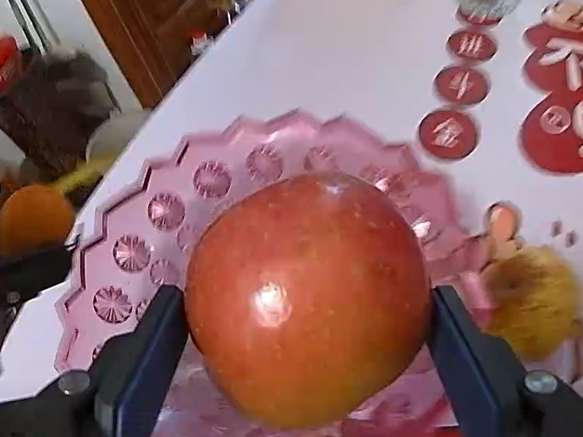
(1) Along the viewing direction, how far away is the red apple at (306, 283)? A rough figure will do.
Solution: approx. 9 centimetres
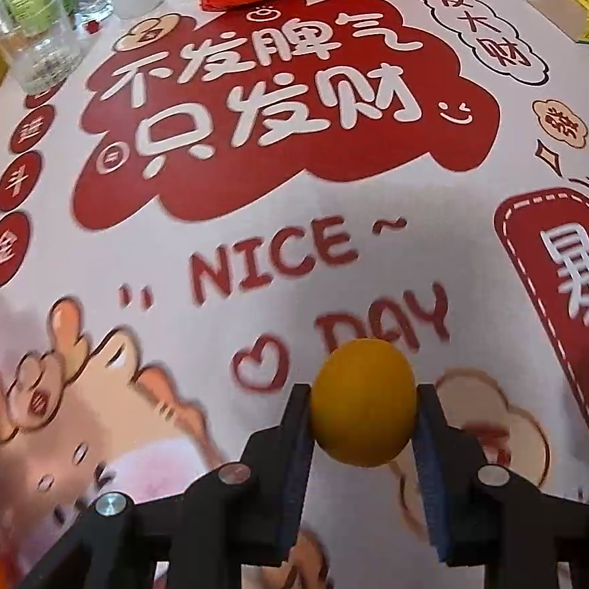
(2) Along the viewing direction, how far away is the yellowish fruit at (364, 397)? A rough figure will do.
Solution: approx. 10 centimetres
